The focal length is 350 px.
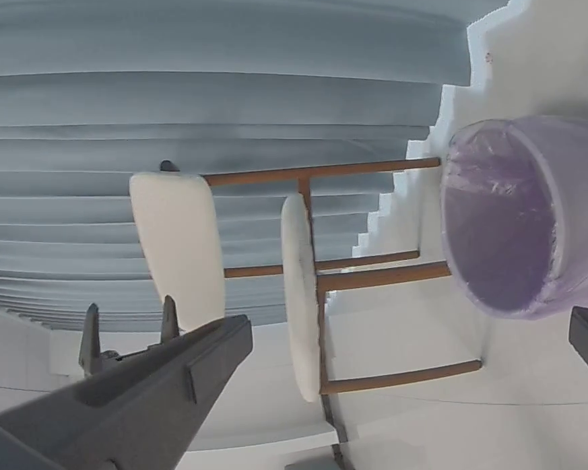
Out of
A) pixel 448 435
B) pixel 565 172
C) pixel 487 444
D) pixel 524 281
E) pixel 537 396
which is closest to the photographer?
pixel 565 172

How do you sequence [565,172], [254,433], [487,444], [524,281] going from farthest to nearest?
1. [254,433]
2. [487,444]
3. [524,281]
4. [565,172]

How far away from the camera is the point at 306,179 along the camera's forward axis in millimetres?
862

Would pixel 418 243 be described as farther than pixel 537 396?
Yes

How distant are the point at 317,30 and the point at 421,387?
1.199 meters

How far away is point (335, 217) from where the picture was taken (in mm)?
1425

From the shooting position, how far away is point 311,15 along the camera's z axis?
593 millimetres

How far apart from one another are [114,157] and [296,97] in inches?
20.63

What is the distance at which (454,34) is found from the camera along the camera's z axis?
24.15 inches

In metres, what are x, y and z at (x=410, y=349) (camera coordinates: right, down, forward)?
(0.405, 0.437, 1.252)

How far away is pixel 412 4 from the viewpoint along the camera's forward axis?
560 millimetres

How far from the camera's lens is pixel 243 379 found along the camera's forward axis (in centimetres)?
331.6

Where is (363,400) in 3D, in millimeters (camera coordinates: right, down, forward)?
(381, 1066, 2183)

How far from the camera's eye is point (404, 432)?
58.29 inches

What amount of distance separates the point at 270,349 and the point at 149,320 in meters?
1.074

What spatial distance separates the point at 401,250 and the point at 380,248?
0.221m

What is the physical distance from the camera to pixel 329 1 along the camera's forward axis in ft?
1.915

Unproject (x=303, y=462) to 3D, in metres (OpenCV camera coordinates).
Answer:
(-0.045, 2.210, 3.274)

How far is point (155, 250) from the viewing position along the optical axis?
92.7cm

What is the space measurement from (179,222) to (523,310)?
761 mm

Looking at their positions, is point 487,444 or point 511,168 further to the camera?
point 487,444

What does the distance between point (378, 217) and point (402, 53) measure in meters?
0.875

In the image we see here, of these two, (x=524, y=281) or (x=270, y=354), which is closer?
(x=524, y=281)
